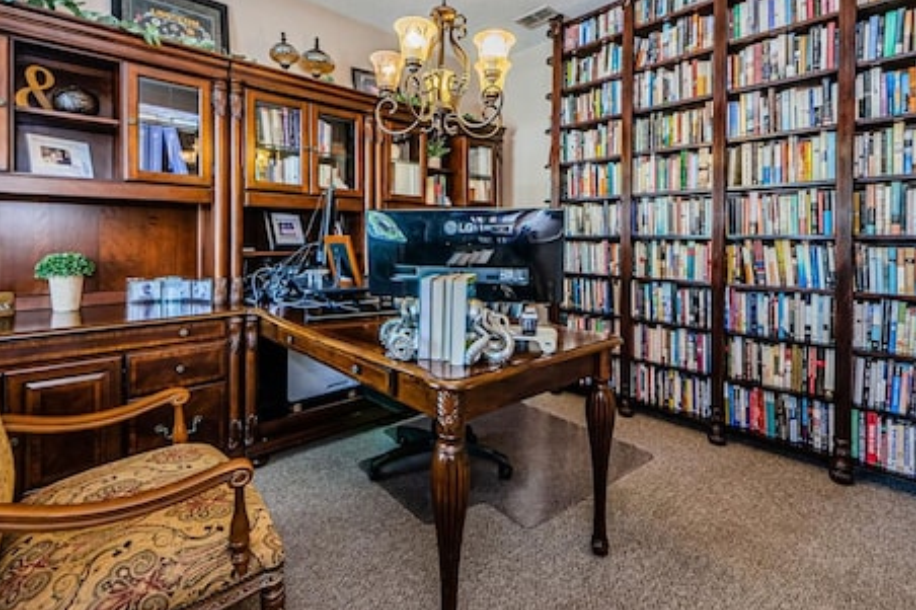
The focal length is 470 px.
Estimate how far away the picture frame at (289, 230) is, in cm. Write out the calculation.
Opposite edges: (267, 230), (304, 230)
Real size ≈ 23.2 cm
Size in pixels = 304 - 267 = 37 px
Distance from the camera = focal length × real size / size in pixels = 470 × 23.2 / 37 = 294.7 cm
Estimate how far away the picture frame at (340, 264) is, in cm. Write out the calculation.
Opposite edges: (335, 234), (348, 287)
Real size ≈ 30.3 cm
Size in pixels = √((348 - 335)² + (287 - 234)²) = 55 px
Distance from the camera = focal length × real size / size in pixels = 470 × 30.3 / 55 = 258.9 cm
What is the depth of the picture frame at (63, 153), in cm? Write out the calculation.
Opposite edges: (26, 154), (92, 159)
Real size ≈ 31.6 cm
Size in pixels = √((92 - 26)² + (159 - 154)²) = 66 px
Distance from the camera = focal length × real size / size in pixels = 470 × 31.6 / 66 = 225.0 cm
